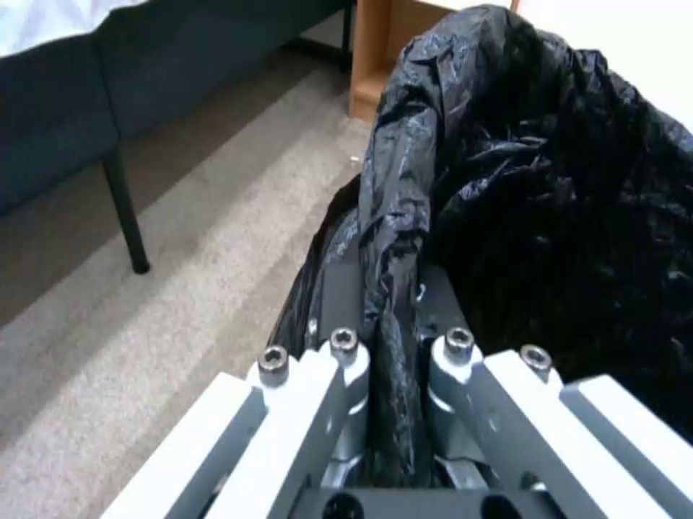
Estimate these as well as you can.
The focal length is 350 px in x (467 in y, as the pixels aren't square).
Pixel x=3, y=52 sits 31.9 cm from the camera.
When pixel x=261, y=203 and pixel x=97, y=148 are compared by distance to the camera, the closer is pixel x=97, y=148.
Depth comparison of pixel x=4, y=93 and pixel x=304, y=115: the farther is pixel x=304, y=115.
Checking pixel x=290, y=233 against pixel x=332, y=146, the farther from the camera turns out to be pixel x=332, y=146.
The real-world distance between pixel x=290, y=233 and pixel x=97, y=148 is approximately 35.2 cm.
